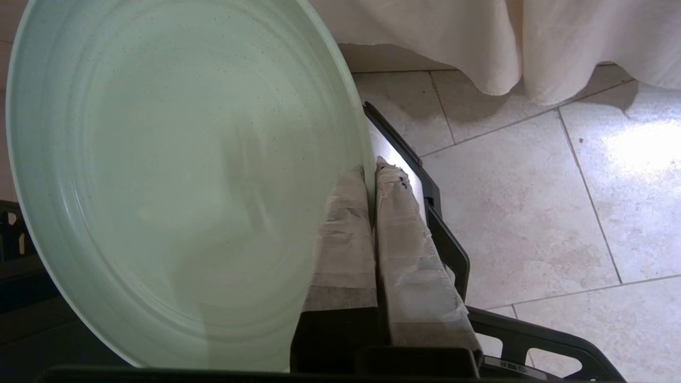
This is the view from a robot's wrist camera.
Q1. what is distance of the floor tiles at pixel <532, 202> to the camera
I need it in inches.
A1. 24.4

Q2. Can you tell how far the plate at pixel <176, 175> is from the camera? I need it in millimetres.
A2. 199

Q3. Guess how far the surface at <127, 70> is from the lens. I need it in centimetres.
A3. 17.9

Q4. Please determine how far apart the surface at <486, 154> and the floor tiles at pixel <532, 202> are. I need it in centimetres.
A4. 12.0

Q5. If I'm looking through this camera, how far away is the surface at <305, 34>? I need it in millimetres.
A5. 143

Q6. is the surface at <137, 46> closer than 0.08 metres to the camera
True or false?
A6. False

